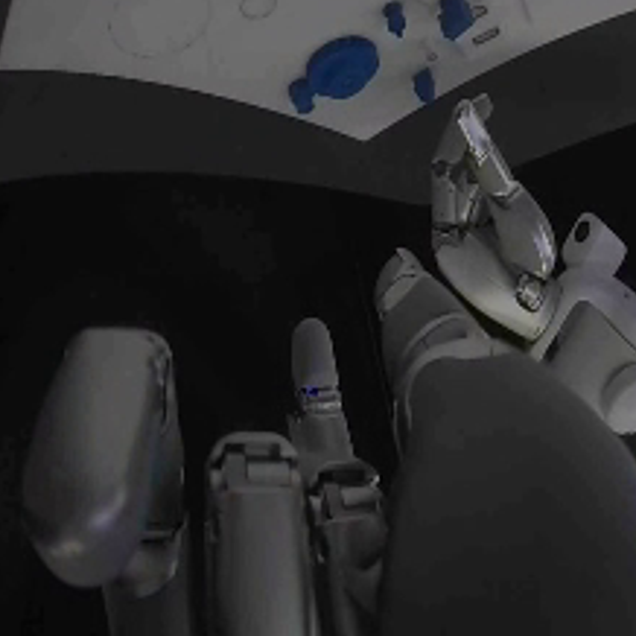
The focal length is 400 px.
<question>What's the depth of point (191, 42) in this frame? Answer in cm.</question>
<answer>Roughly 25.2 cm from the viewpoint.</answer>
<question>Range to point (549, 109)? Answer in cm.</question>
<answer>Somewhere near 48.6 cm.</answer>
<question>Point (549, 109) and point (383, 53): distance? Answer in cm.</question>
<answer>My estimate is 32.4 cm.</answer>
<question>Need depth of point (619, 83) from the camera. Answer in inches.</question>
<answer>That's 16.0 in.</answer>
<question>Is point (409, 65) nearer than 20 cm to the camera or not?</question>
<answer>No</answer>
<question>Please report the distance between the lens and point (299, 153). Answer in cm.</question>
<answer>Roughly 47.8 cm.</answer>
